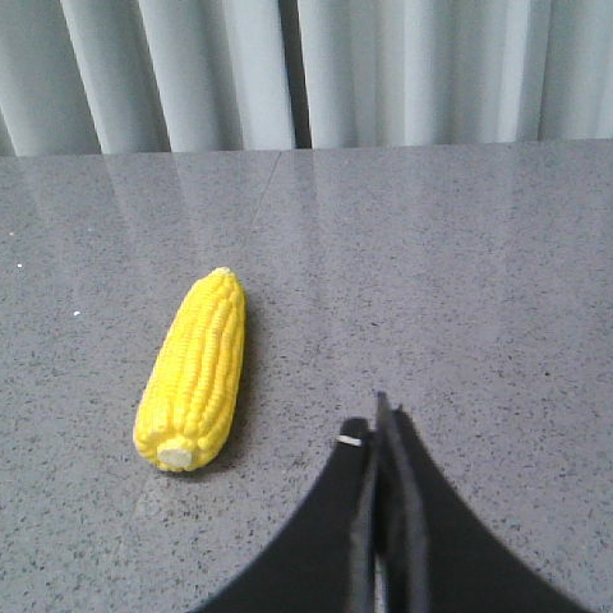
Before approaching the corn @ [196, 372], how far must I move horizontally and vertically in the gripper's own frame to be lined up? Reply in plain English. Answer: You'd move 10.1 centimetres left and 9.5 centimetres down.
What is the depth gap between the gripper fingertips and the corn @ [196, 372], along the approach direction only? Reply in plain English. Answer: Around 21.6 centimetres to go.
